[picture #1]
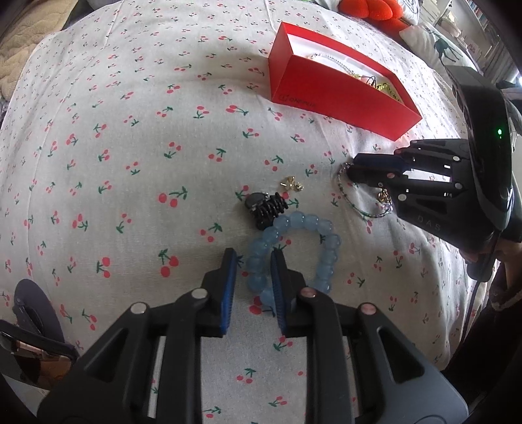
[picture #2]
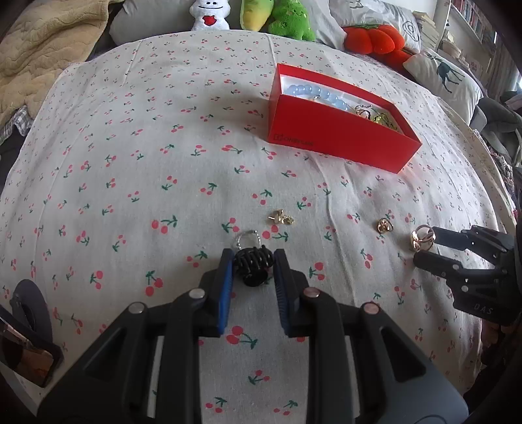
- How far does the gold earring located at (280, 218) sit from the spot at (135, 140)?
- 0.161 m
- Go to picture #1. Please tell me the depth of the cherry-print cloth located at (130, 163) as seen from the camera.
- 0.124 m
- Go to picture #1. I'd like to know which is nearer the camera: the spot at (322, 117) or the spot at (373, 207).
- the spot at (373, 207)
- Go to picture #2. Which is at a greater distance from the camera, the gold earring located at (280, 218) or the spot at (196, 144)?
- the spot at (196, 144)
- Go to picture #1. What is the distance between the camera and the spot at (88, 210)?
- 0.109 m
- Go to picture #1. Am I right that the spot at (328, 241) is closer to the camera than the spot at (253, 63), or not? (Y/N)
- Y
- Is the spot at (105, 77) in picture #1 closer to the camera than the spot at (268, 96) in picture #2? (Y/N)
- Y
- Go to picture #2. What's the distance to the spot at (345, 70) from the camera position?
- 0.344 m
